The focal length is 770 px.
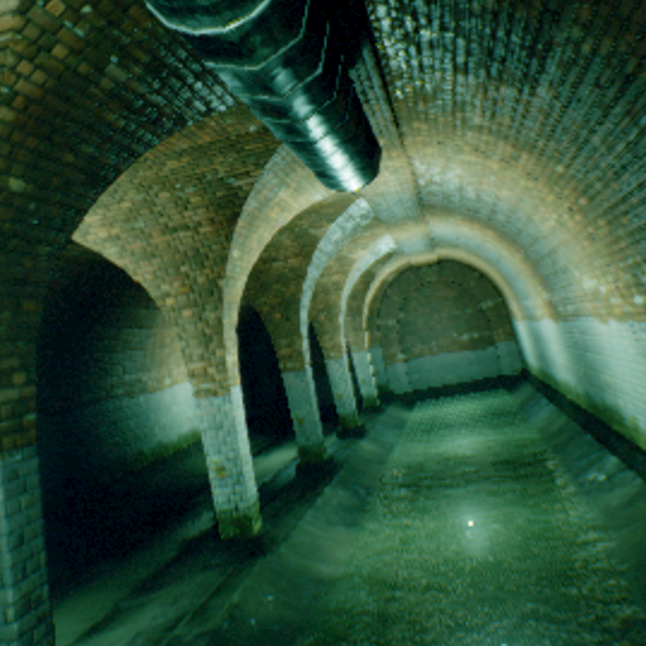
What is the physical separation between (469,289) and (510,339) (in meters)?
2.14

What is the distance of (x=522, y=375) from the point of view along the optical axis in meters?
28.2

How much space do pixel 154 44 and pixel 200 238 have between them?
4459 millimetres

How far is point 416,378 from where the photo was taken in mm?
29314

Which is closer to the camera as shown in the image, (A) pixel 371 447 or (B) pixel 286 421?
(A) pixel 371 447

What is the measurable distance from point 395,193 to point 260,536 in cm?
559

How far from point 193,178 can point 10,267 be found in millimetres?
3831

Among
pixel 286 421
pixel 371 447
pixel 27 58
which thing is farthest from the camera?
pixel 286 421

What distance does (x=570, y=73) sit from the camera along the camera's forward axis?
5.45 m

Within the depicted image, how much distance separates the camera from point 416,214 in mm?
15133

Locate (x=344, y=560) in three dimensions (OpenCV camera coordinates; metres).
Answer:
(0.17, 2.67, 9.95)

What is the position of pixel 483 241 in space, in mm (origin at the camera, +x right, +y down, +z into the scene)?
(3602, -2023, 18283)

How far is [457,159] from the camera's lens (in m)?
10.2

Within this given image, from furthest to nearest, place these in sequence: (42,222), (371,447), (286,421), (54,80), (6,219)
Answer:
1. (286,421)
2. (371,447)
3. (42,222)
4. (6,219)
5. (54,80)

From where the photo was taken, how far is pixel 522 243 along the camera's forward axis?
14.4 meters

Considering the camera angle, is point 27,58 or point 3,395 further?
point 3,395

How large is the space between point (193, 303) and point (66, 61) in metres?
5.49

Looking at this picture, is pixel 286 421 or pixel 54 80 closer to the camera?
pixel 54 80

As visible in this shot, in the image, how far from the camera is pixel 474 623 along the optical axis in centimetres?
792

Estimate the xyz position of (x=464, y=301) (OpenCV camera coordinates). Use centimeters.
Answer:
(493, -105, 2901)

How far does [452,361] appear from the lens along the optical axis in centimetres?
2912

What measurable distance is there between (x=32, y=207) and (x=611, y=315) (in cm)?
745

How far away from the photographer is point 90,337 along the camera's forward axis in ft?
53.7
